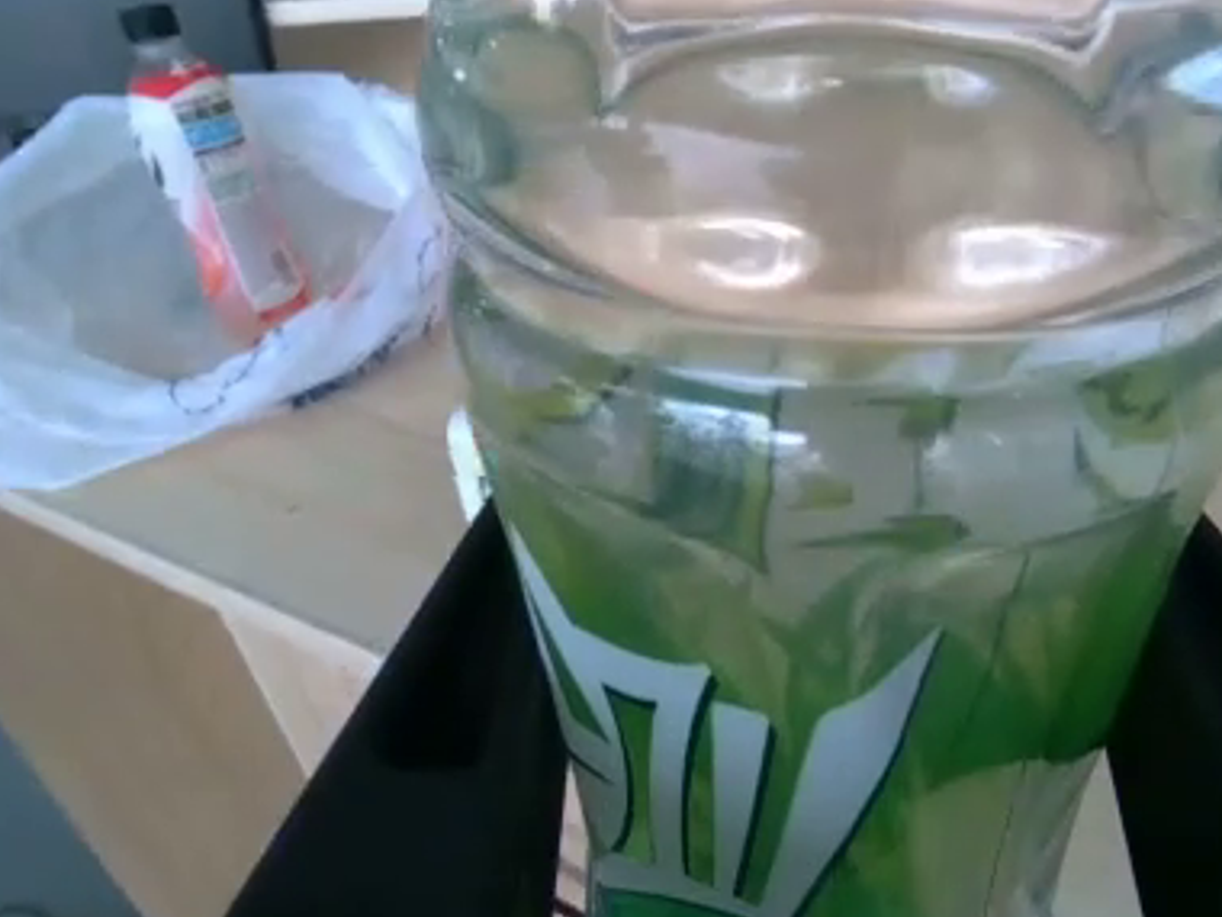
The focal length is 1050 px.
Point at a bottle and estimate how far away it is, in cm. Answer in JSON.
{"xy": [194, 149], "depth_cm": 62.0}
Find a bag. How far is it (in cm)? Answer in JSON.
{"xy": [88, 371], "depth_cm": 63.0}
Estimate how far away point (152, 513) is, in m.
0.537
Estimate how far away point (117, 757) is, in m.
1.244
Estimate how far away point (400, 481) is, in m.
0.522
